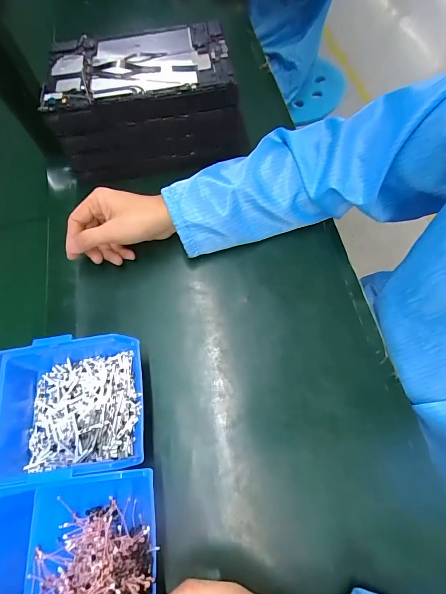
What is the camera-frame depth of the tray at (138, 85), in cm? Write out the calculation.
Opposite edges: (40, 97), (230, 61)
Real size across the line of sight ≈ 26.7 cm
Size in the image = √((230 − 40)² + (97 − 61)²) = 193 px
Focal length ≈ 330 px
Distance from the camera = focal length × real size ÷ size in the image = 330 × 26.7 ÷ 193 = 45.7 cm
